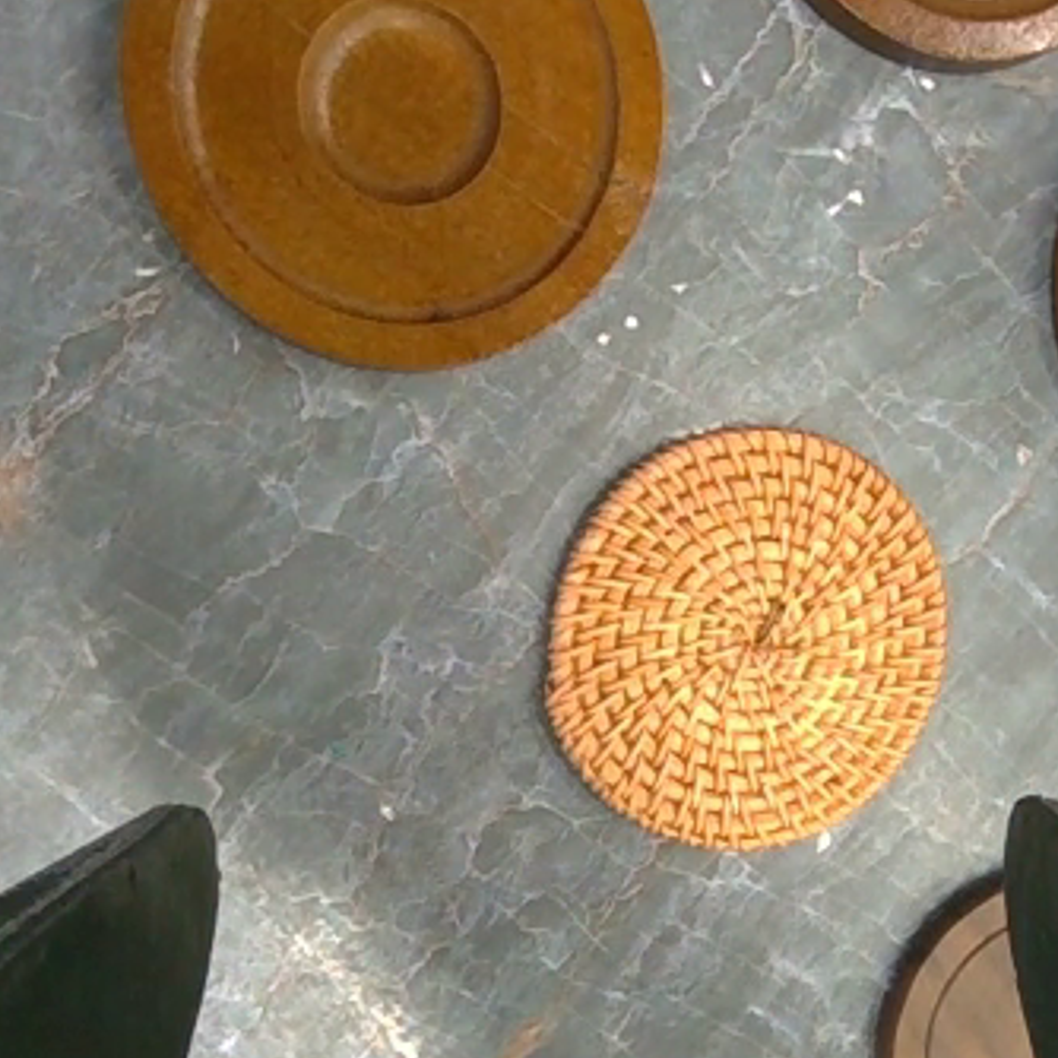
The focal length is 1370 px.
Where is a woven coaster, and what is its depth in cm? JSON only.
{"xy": [752, 578], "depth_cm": 31.6}
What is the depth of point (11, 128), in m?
0.27
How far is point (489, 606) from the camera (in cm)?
30.6
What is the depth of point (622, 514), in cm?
30.7
